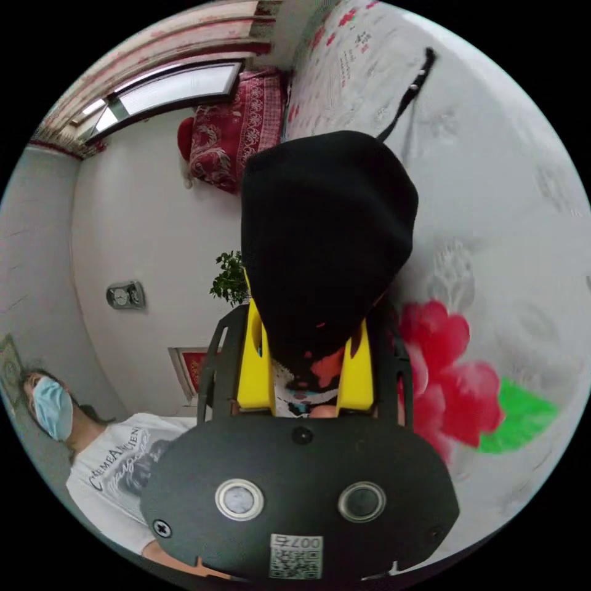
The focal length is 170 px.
viewer distance to point [237, 226] (m): 1.3
